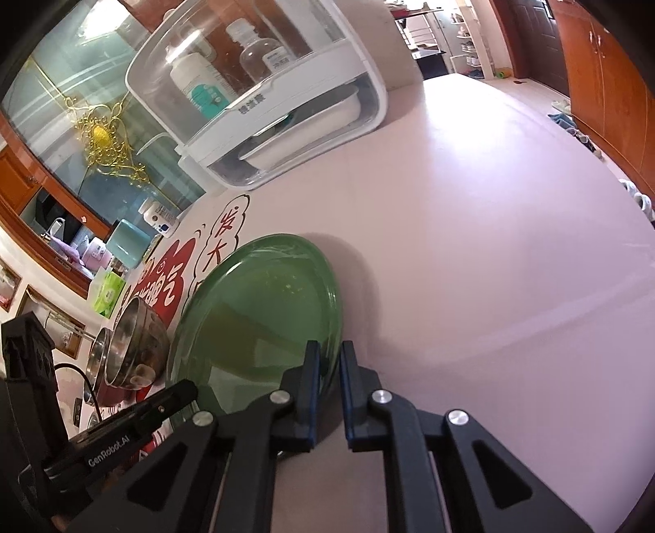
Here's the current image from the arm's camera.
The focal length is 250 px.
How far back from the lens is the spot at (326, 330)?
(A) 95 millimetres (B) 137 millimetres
(B)
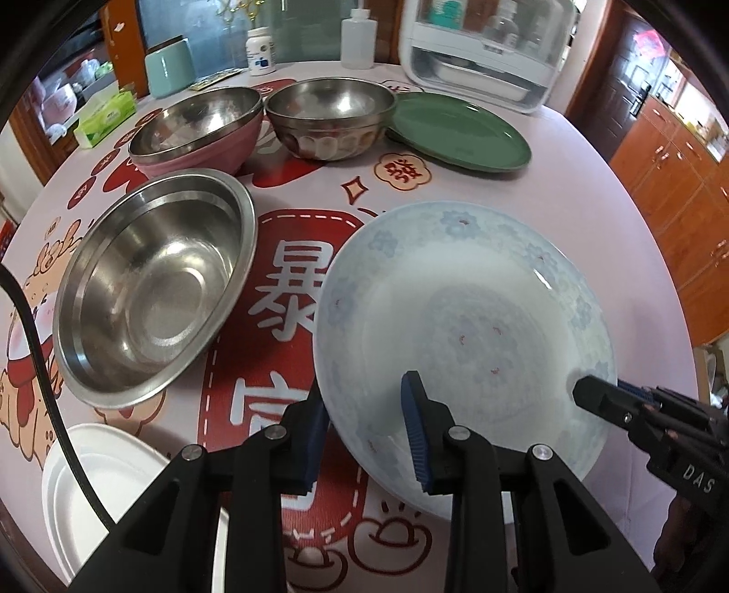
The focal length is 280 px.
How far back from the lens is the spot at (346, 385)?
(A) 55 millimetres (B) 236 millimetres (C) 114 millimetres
(C)
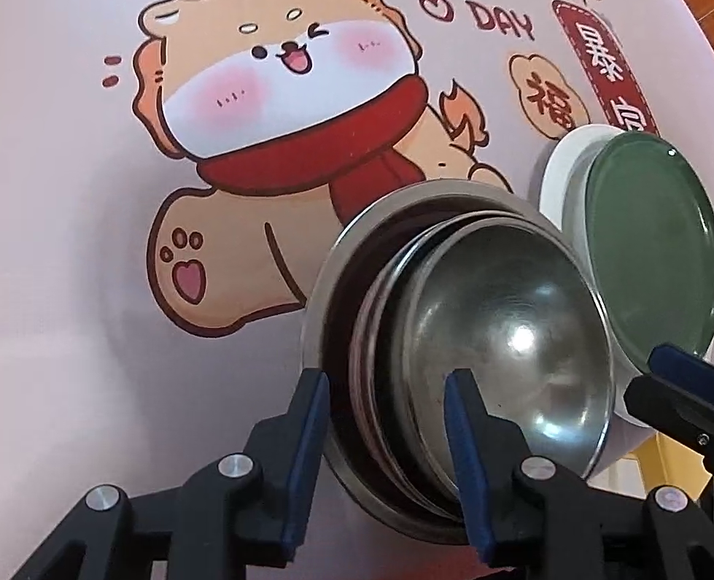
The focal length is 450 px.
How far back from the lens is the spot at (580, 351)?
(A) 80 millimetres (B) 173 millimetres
(B)
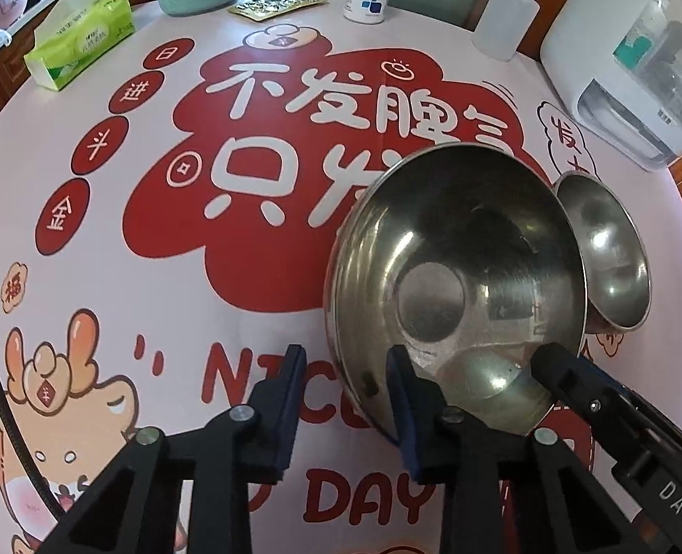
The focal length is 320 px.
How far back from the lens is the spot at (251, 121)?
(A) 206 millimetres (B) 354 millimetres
(A)
